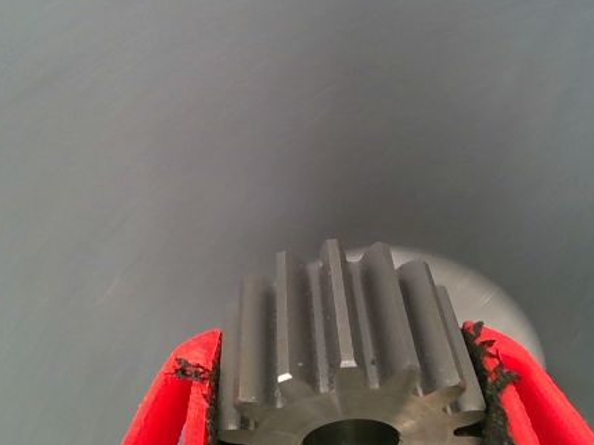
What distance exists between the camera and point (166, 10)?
18.4cm

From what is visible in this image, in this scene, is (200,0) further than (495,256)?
No

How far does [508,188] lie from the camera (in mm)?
205

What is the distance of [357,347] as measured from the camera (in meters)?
0.076

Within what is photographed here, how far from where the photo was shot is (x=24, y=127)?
0.196 meters

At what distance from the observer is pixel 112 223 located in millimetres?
206

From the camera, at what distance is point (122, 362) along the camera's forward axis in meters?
0.224

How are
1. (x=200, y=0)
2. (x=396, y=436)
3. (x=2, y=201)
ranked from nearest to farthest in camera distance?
1. (x=396, y=436)
2. (x=200, y=0)
3. (x=2, y=201)

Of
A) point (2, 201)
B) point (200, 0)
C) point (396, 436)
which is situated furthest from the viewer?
point (2, 201)

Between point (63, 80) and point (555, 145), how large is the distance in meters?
0.185

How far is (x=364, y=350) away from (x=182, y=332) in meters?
0.156

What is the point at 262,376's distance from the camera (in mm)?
78

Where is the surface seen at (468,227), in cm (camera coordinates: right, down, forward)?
(6.8, 0.2, 21.0)

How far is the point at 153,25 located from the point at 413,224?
12.2cm

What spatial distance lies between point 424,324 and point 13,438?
22.3cm

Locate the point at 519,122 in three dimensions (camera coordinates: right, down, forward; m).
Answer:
(0.084, -0.038, 0.197)

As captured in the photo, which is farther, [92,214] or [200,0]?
[92,214]

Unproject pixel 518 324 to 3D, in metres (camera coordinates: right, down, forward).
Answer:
(0.093, 0.042, 0.223)

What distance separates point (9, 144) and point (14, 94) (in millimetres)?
19

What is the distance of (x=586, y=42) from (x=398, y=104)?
72 mm

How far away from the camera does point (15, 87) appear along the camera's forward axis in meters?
0.191

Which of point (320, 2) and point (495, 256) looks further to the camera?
point (495, 256)

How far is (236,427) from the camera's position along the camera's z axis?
8.0cm
